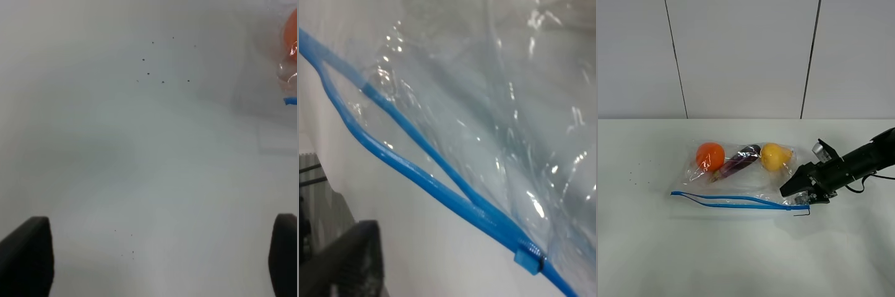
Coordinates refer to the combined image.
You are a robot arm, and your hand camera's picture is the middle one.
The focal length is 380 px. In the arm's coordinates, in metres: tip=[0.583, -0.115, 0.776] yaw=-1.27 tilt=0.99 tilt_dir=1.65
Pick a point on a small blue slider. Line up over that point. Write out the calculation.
Small blue slider: at (528, 260)
Going straight down, the gripper lands at: (592, 212)
Offset right in the picture ≈ -0.009 m
Offset up in the picture ≈ -0.016 m
Picture right, in the arm's axes = (cos(yaw), sin(yaw)) = (cos(-1.27), sin(-1.27)) = (0.296, -0.955)
Picture up, in the arm's axes = (-sin(yaw), cos(yaw)) = (0.955, 0.296)
Move = offset right × picture right + offset up × picture up = -0.009 × (0.296, -0.955) + (-0.016) × (0.955, 0.296) = (-0.018, 0.004) m
Target = tip + move = (0.583, -0.115) + (-0.018, 0.004) = (0.565, -0.111) m
Length of the move = √((-0.018)² + 0.004²) = 0.018 m
Lined up already (within 0.02 m)? 0.018 < 0.02, so yes
